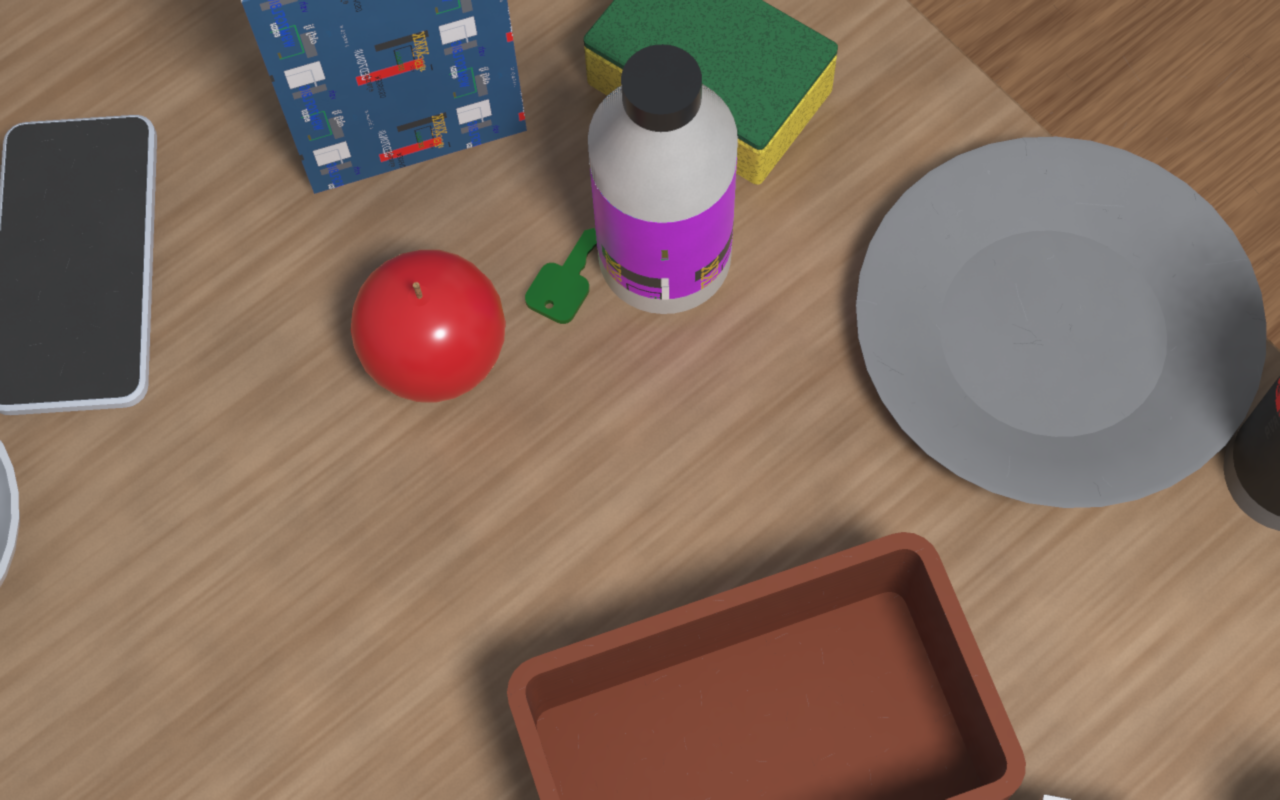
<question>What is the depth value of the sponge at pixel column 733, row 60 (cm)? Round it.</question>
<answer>83 cm</answer>
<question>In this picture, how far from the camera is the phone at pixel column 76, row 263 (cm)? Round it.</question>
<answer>83 cm</answer>
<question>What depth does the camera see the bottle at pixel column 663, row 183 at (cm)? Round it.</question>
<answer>73 cm</answer>
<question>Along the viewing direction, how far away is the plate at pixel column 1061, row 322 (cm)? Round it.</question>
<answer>82 cm</answer>
